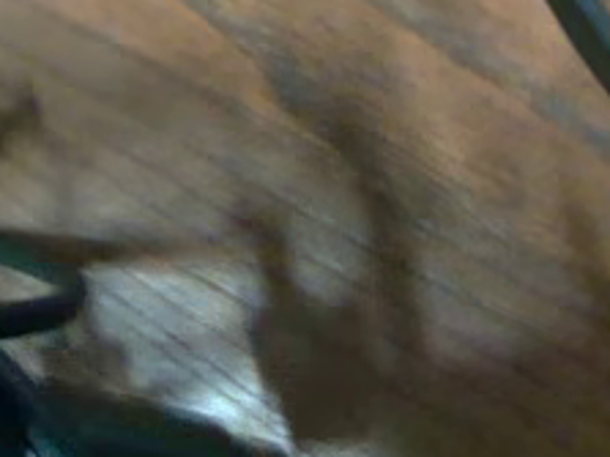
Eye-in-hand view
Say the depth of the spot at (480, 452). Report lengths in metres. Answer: 0.127 metres
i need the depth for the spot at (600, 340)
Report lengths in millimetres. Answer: 125 millimetres
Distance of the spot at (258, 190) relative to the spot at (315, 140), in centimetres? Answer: 1.2 centimetres
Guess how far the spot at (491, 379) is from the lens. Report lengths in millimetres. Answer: 128 millimetres
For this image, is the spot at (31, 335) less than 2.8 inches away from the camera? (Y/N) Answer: N
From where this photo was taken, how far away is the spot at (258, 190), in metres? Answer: 0.140 metres
